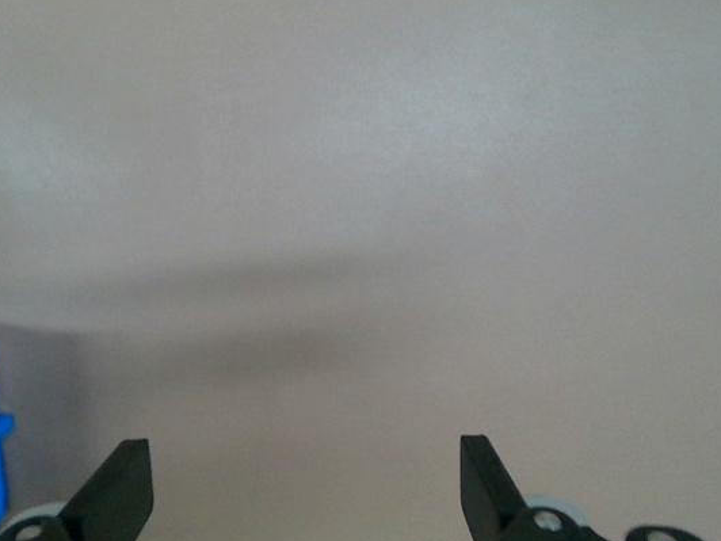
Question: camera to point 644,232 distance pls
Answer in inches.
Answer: approximately 22 inches

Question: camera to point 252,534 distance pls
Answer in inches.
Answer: approximately 25 inches

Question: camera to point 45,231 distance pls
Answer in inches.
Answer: approximately 22 inches

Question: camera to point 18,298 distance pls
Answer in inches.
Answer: approximately 23 inches

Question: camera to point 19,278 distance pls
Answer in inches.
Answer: approximately 23 inches

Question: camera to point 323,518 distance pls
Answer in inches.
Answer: approximately 25 inches

